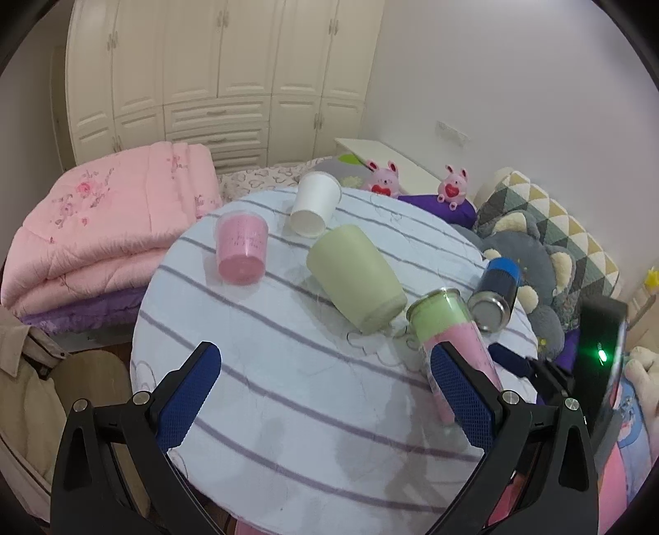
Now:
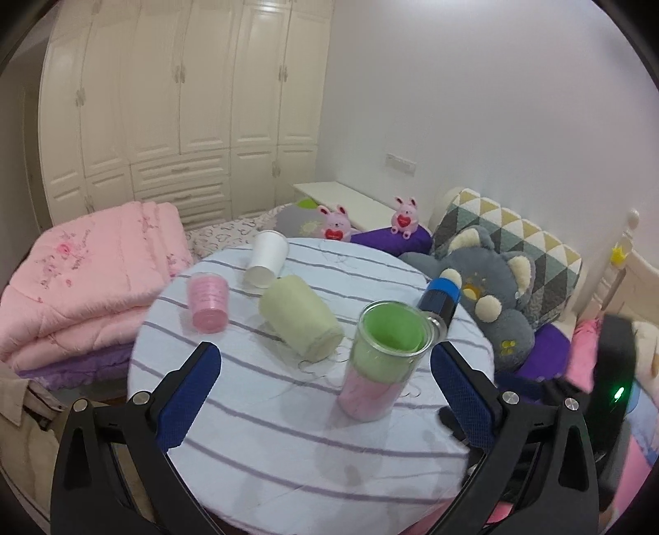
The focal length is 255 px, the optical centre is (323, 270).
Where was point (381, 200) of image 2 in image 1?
[425, 167]
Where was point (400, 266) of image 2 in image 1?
[456, 236]
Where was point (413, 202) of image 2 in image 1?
[464, 173]
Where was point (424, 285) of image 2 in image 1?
[482, 262]
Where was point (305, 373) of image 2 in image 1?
[353, 347]
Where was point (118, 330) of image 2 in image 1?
[133, 272]
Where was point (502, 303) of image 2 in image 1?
[539, 298]
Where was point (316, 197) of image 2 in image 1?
[358, 153]
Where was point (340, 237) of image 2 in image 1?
[388, 195]
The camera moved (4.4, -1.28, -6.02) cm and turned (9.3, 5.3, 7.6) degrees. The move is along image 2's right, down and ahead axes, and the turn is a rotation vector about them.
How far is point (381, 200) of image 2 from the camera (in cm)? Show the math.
In image 1: (425, 167)
Lens distortion: too large to triangulate
Estimated depth ≈ 162.0 cm
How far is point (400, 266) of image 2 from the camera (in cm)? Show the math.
In image 1: (456, 236)
Lens distortion: too large to triangulate
Estimated depth ≈ 53.4 cm
